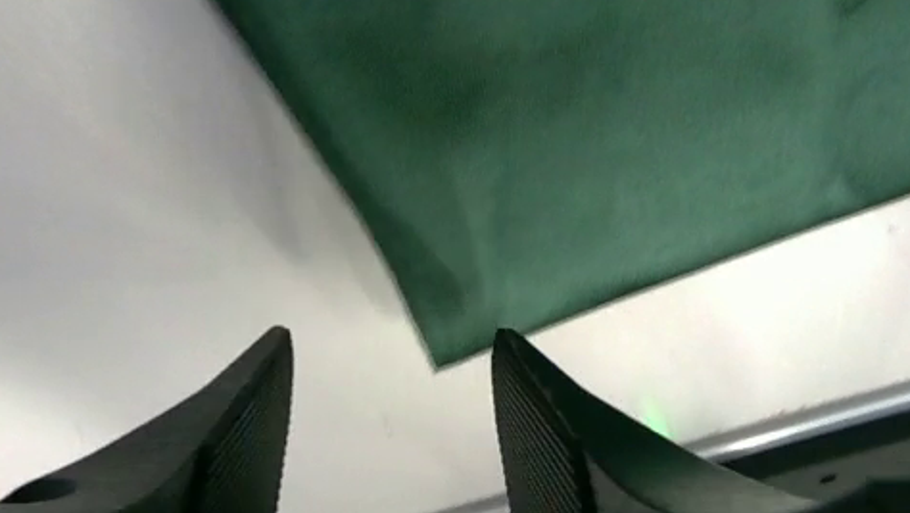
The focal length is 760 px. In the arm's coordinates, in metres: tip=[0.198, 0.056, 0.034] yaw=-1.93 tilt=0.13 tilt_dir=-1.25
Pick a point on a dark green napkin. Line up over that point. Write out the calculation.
Dark green napkin: pixel (599, 37)
Where the gripper would land: (379, 253)
Error right in the image ≈ 0.040 m
Error up in the image ≈ 0.051 m
Image right, in the arm's axes = (cos(yaw), sin(yaw)) = (cos(-1.93), sin(-1.93)) = (-0.352, -0.936)
Image up, in the arm's axes = (-sin(yaw), cos(yaw)) = (0.936, -0.352)
Move = error right × image right + error up × image up = 0.040 × (-0.352, -0.936) + 0.051 × (0.936, -0.352) = (0.034, -0.055) m
New position = tip + move = (0.198, 0.056) + (0.034, -0.055) = (0.232, 0.001) m
Distance to move = √(0.034² + (-0.055)²) = 0.065 m
Lined up to begin with (within 0.02 m)? 0.065 ≥ 0.02, so no
